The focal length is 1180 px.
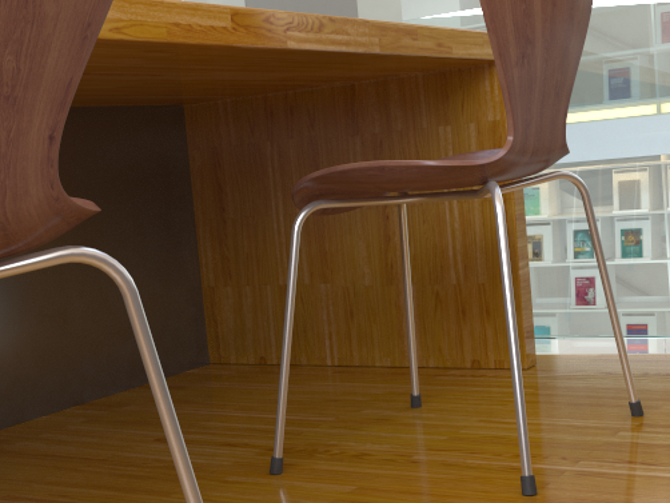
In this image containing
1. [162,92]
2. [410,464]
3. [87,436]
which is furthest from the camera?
[162,92]

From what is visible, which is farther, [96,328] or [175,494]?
[96,328]

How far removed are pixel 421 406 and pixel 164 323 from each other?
2.31 feet

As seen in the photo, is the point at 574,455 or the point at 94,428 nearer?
the point at 574,455

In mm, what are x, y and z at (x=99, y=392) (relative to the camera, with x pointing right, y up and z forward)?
(-451, -271, 2244)

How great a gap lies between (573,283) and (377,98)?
1.67 feet

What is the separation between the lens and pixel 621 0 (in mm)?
2146

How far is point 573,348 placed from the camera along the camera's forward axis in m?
7.34

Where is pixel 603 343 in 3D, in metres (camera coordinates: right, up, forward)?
(1.63, -0.56, 7.24)

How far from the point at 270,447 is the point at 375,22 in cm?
64

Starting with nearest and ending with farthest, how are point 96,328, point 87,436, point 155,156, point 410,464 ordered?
point 410,464
point 87,436
point 96,328
point 155,156

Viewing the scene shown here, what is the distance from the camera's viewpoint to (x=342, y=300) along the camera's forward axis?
2.35m

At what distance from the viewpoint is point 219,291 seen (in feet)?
8.22

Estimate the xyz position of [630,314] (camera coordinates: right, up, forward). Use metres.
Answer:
(0.54, -0.12, 2.20)

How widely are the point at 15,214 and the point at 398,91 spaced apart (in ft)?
4.99

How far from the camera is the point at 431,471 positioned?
153cm

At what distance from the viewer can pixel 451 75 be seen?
2171 mm

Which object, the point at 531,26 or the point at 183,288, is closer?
the point at 531,26

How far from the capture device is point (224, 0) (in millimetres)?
2510

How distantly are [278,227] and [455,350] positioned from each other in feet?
1.48

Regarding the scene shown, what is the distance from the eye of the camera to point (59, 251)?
831 millimetres

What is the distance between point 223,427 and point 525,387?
0.51 meters

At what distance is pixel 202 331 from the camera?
2.52 metres
